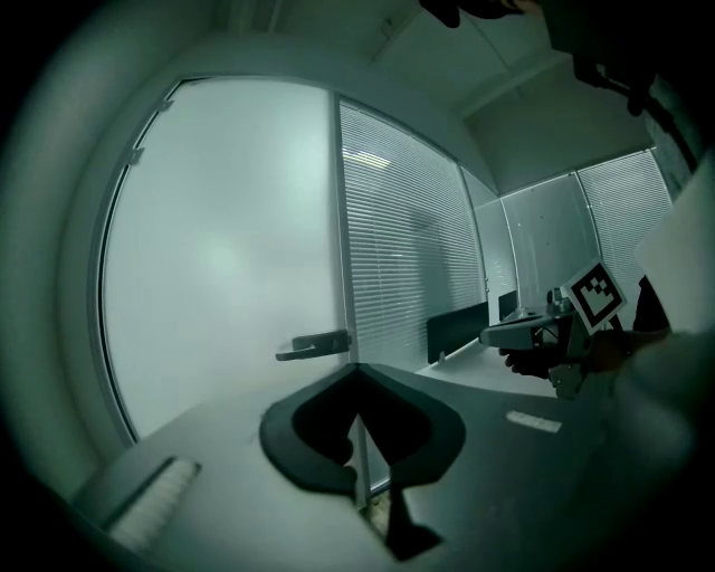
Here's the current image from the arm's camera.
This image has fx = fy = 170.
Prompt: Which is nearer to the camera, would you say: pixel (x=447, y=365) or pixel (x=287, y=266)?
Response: Pixel (x=287, y=266)

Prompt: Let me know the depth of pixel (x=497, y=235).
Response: Roughly 58.8 inches

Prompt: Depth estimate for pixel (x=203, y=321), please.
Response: Roughly 15.5 inches

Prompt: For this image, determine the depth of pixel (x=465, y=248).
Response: Roughly 42.9 inches

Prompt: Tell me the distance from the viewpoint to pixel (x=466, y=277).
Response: Roughly 41.4 inches

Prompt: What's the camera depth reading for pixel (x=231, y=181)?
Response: Roughly 18.0 inches

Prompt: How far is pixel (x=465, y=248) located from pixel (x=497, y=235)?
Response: Roughly 35.0 inches

